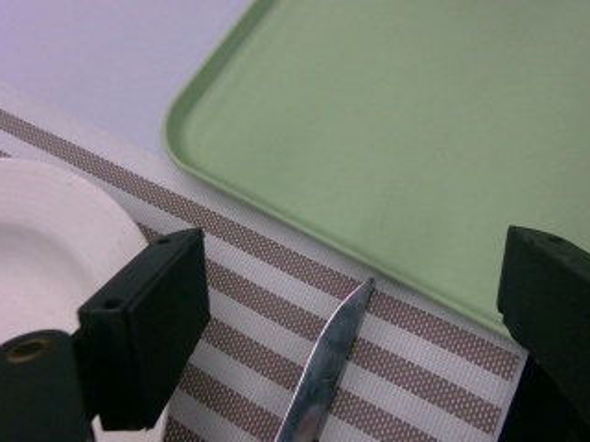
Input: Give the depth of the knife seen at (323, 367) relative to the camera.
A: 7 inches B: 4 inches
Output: A: 7 inches
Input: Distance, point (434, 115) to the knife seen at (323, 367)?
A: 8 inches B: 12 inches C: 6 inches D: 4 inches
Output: C: 6 inches
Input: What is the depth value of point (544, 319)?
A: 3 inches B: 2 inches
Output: A: 3 inches
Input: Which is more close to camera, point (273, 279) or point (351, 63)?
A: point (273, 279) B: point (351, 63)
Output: A: point (273, 279)
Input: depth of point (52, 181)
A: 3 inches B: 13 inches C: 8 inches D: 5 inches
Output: C: 8 inches
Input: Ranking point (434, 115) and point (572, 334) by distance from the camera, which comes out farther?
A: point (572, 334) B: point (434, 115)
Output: B: point (434, 115)
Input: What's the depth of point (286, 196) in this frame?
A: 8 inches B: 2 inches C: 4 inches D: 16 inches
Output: A: 8 inches
